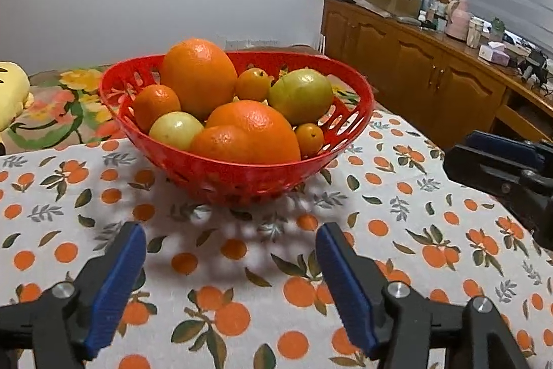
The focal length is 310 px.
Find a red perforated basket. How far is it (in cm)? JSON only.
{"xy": [275, 180], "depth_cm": 20.4}
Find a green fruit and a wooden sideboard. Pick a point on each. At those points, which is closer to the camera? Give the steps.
Green fruit: pixel (301, 96), depth ≈ 28.2 cm
Wooden sideboard: pixel (437, 84), depth ≈ 127.7 cm
Depths: 28.2 < 127.7
Answer: green fruit
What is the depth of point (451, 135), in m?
1.233
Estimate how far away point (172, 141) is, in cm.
22.8
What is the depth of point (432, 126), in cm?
135.2
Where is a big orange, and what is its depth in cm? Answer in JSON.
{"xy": [198, 76], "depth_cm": 28.7}
